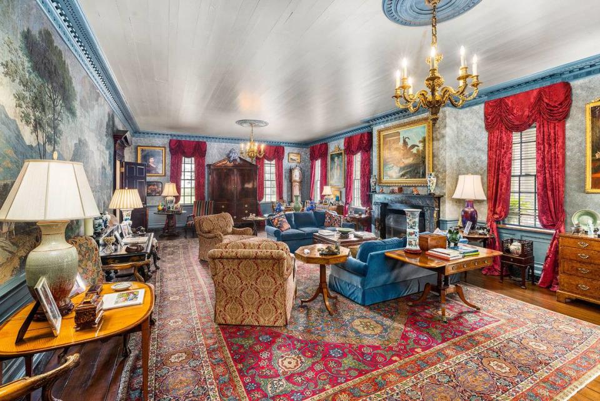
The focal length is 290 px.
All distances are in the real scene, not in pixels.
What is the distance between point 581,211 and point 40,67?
20.6 ft

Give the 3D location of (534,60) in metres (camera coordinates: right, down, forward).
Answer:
(3.23, -1.92, 4.02)

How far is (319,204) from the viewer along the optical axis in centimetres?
1007

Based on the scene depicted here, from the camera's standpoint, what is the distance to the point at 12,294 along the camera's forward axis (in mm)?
2004

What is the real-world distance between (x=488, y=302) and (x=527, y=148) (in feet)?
9.41

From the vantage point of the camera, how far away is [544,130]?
14.9 ft

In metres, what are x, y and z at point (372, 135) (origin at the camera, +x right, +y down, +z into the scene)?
(1.98, -1.77, 7.97)

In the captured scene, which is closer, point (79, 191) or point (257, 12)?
point (79, 191)

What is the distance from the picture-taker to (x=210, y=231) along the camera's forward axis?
5840 mm

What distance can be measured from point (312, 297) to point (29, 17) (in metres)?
3.73

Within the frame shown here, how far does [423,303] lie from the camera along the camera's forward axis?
3.69m

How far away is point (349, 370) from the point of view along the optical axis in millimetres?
2385

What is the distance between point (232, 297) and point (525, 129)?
5.26 m

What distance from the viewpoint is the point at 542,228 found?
4.71 metres

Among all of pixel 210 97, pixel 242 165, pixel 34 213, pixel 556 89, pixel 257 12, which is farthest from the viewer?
pixel 242 165

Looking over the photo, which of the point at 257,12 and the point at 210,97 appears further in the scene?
the point at 210,97

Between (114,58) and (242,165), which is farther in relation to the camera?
(242,165)

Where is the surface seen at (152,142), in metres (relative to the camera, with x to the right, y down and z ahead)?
(-4.82, -1.88, 9.55)

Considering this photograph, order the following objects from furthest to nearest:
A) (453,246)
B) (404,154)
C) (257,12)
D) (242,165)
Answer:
(242,165) → (404,154) → (453,246) → (257,12)

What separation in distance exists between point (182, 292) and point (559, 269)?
5.09 meters

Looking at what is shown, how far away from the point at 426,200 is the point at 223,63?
184 inches

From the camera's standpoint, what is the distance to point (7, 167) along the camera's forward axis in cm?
199

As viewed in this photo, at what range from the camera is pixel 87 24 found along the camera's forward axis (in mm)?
3131
